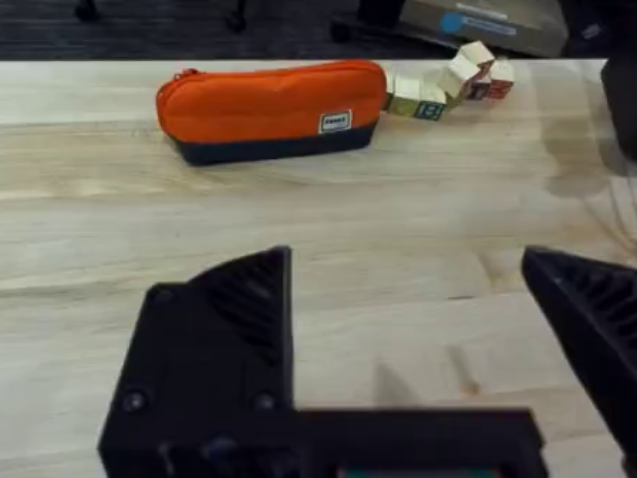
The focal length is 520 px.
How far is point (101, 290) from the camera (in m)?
0.461
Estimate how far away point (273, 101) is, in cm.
49.2
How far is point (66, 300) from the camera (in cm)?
45.3
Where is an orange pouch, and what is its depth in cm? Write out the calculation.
Position in the image: (270, 105)
Opposite edges: (159, 119), (383, 107)
Apparent size = √((383 − 159)² + (119 − 107)²) = 224 px
Actual size ≈ 23.1 cm
Depth = focal length × actual size ÷ apparent size = 520 × 23.1 ÷ 224 = 53.6 cm
